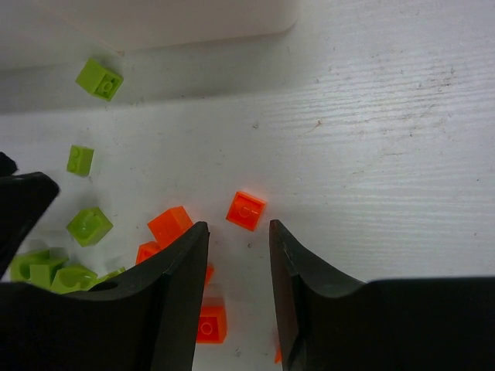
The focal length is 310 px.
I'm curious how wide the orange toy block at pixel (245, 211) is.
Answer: It measures about 0.6 inches.
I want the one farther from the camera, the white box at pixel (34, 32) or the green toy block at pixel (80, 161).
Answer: The farther one is the green toy block.
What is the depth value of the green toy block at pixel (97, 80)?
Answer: About 6.4 inches.
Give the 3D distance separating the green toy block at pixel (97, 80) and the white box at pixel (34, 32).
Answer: Roughly 1.3 inches.
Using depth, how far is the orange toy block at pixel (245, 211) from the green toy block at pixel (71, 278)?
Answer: Roughly 4.3 inches.
